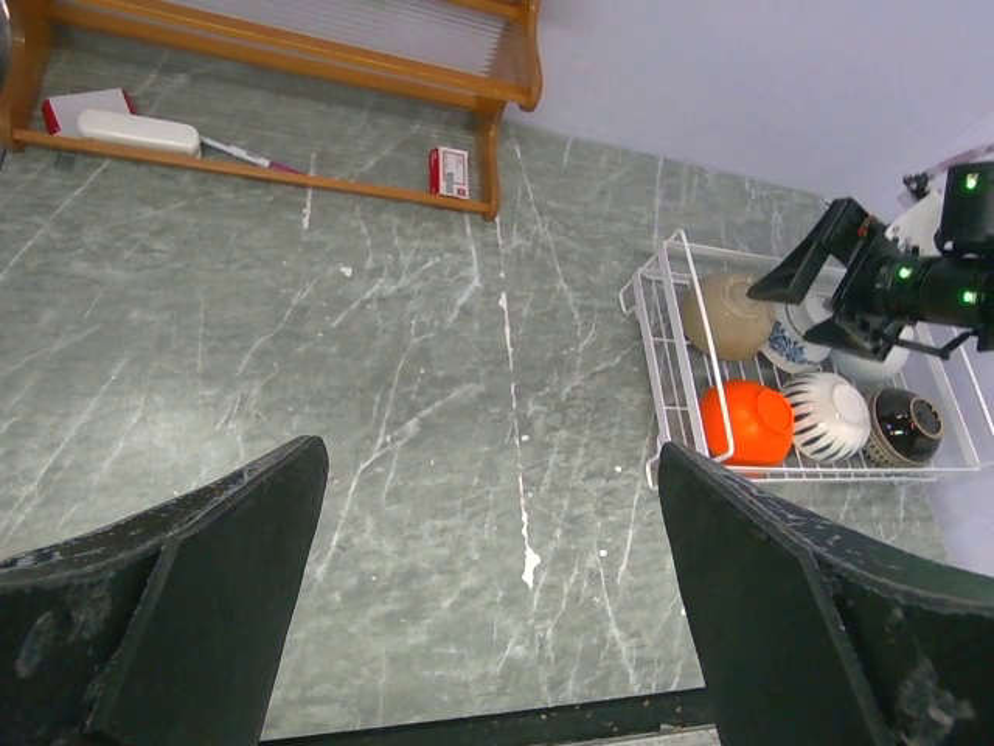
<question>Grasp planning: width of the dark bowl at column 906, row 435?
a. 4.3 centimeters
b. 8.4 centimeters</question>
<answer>b</answer>
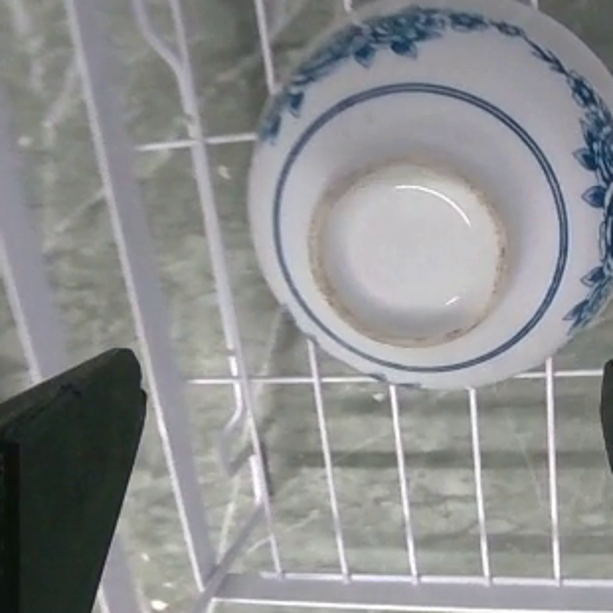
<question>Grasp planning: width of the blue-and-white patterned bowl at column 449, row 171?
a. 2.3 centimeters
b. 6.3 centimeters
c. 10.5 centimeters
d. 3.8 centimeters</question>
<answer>c</answer>
